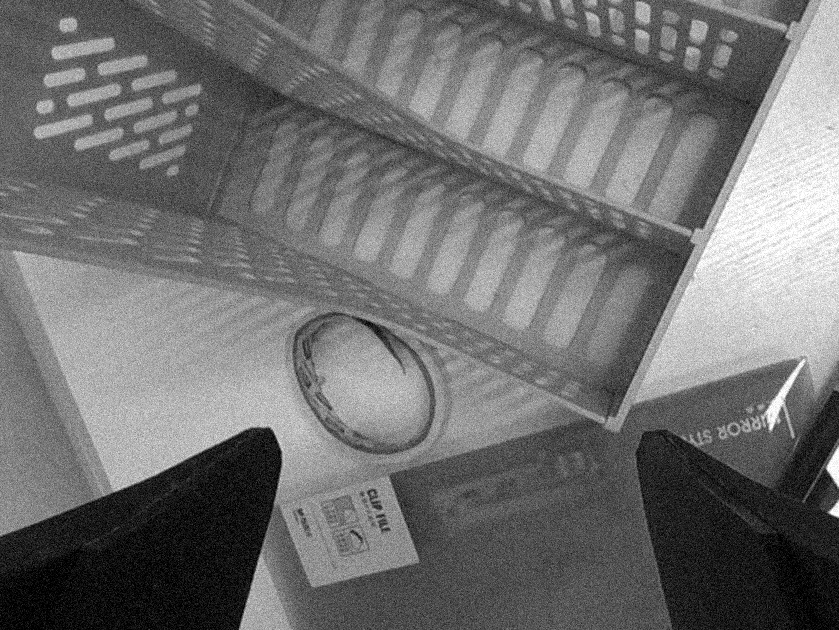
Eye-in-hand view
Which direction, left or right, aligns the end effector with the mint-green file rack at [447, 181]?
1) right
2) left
2) left

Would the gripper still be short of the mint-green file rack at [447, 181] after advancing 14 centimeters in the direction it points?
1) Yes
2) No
1) Yes

